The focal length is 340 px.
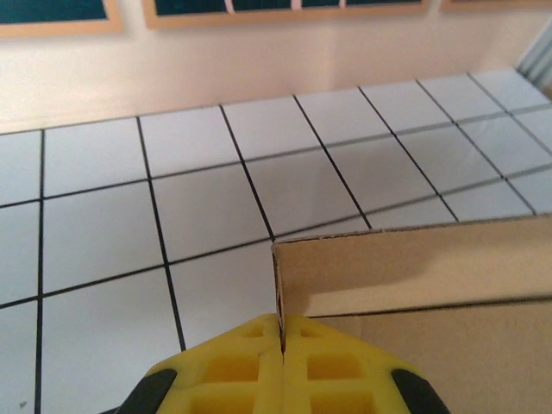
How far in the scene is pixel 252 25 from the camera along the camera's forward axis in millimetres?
359

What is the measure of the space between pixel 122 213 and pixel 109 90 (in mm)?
141

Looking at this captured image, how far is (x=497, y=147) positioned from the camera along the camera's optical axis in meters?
0.44

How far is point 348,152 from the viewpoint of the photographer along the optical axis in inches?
15.96

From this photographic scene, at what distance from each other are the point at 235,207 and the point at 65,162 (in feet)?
0.60

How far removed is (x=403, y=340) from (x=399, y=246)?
4.6 cm

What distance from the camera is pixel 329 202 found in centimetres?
35.9

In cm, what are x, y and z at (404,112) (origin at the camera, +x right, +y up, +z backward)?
(17.7, 13.1, -46.2)

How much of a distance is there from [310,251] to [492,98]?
552mm

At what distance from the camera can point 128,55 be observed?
0.34 m

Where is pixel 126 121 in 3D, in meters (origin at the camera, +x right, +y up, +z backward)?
(-0.172, 0.102, -0.393)

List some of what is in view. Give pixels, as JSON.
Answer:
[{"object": "standing brown panel", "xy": [405, 263]}]

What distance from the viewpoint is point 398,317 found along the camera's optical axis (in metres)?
0.12

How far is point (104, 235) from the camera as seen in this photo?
0.31 metres

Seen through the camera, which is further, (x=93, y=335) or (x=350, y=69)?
(x=350, y=69)

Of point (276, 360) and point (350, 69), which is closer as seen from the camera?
point (276, 360)

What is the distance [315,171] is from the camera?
382mm
